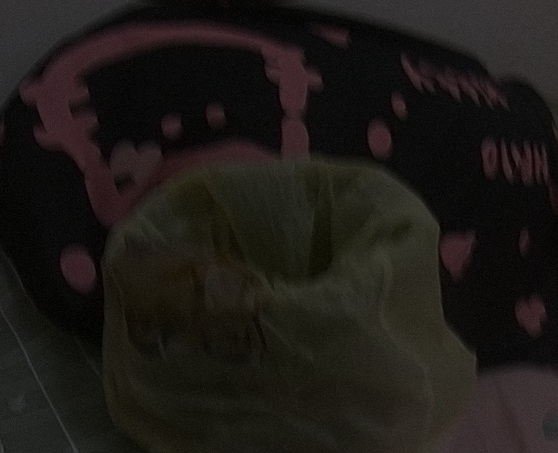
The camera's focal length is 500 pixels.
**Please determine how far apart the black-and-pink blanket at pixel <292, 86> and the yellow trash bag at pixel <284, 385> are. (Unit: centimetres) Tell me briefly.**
About 35.4 cm, straight-line.

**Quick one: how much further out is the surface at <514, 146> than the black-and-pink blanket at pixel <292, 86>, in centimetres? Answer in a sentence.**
It's 25.3 cm deeper.

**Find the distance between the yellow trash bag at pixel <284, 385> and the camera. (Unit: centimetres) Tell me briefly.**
Around 23.4 cm.

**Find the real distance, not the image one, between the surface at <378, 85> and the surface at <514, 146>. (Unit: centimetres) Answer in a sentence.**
That's roughly 31.5 cm.

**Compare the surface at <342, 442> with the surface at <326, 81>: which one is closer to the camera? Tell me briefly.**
The surface at <342, 442>, by the look of it.

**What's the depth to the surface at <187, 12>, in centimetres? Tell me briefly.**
Roughly 51.5 cm.

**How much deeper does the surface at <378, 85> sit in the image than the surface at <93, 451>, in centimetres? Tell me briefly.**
32.6 cm, approximately.

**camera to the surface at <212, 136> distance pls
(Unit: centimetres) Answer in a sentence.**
It's roughly 45.7 cm from the lens.

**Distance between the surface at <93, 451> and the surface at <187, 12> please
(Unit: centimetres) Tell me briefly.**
Best guess: 45.1 cm.

